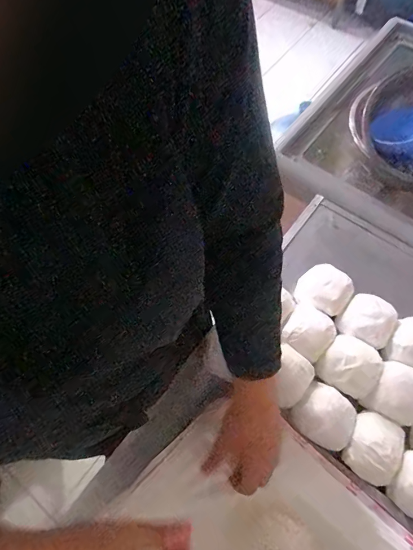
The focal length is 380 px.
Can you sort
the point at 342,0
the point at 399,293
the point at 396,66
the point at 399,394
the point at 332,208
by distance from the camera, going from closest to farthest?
the point at 399,394, the point at 399,293, the point at 332,208, the point at 396,66, the point at 342,0

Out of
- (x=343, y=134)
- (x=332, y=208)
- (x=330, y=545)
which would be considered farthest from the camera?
(x=343, y=134)

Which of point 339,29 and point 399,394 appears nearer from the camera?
point 399,394

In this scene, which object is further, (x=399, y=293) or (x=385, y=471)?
(x=399, y=293)

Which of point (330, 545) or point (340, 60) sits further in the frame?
point (340, 60)

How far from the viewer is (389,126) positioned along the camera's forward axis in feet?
2.567

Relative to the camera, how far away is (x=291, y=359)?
0.526 metres

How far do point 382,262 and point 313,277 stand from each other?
128 millimetres

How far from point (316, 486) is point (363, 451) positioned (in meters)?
0.077

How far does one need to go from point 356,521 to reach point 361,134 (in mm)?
595

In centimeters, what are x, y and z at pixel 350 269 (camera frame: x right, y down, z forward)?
(24.3, -1.0, 63.8)

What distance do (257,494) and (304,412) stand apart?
0.391 ft

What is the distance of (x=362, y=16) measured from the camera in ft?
5.970

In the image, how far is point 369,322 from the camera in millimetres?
550

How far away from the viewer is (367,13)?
180.3cm

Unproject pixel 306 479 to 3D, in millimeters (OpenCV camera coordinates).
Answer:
(132, 271, 499)

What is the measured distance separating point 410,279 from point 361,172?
0.261 meters

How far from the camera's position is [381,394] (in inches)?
20.48

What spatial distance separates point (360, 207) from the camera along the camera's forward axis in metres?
0.687

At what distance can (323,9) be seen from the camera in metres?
1.943

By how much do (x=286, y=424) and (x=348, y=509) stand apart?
12.3cm

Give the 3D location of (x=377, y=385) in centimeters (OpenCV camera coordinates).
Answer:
(23.6, 15.2, 52.0)
